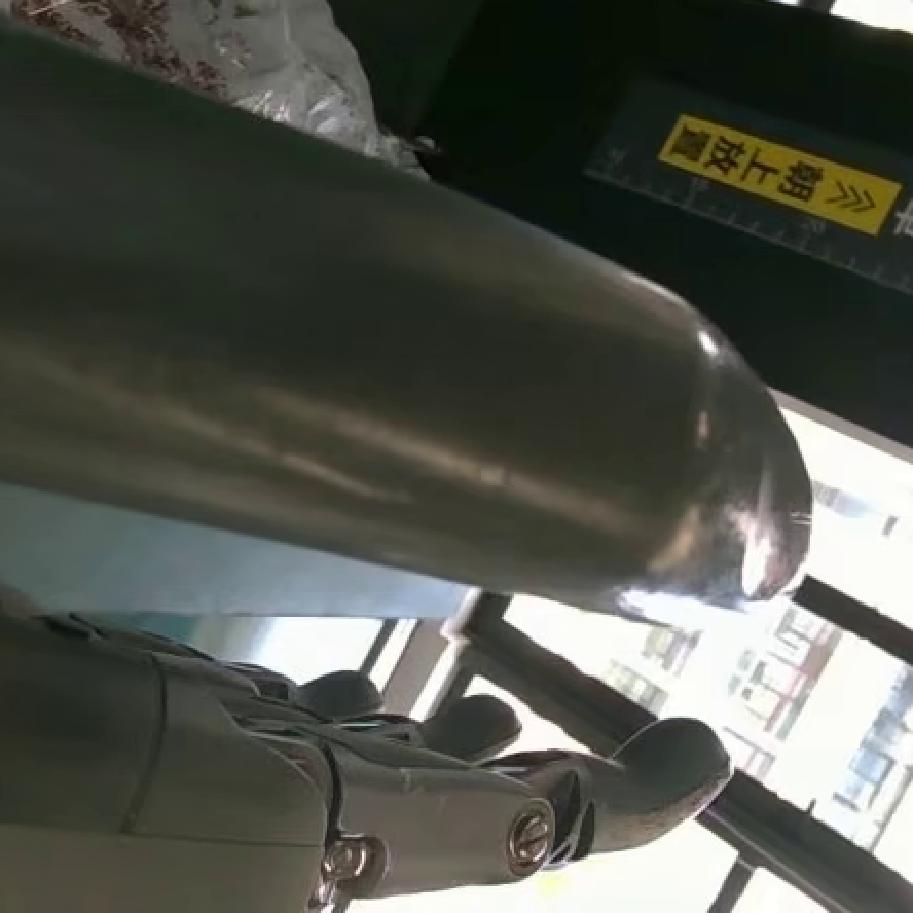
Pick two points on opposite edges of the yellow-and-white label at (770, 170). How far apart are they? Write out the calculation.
Real span ≈ 8.9 cm
Opposite edges: (669, 137), (891, 211)
Span in pixels = √((891 - 669)² + (211 - 137)²) = 234 px
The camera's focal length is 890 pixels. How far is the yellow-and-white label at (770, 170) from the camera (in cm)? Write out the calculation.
Distance from the camera = focal length · real span / span in pixels = 890 · 8.9 / 234 = 33.9 cm
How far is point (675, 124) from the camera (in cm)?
35.6
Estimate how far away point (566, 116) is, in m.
0.376
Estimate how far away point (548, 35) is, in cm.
38.5
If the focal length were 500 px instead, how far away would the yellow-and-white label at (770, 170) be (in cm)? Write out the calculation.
Distance from the camera = focal length · real span / span in pixels = 500 · 8.9 / 234 = 19.0 cm
